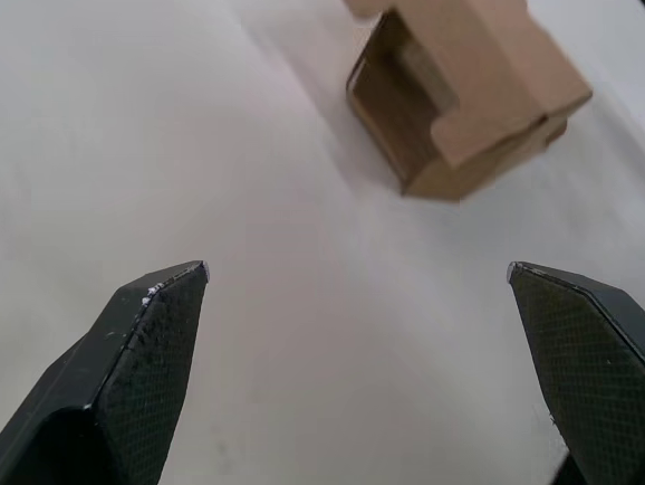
The distance from the camera to the point at (281, 106) is 22.6cm.
The distance from the camera to the point at (631, 474) is 6.0cm.
The distance from the camera to the point at (194, 266) is 9.3cm.
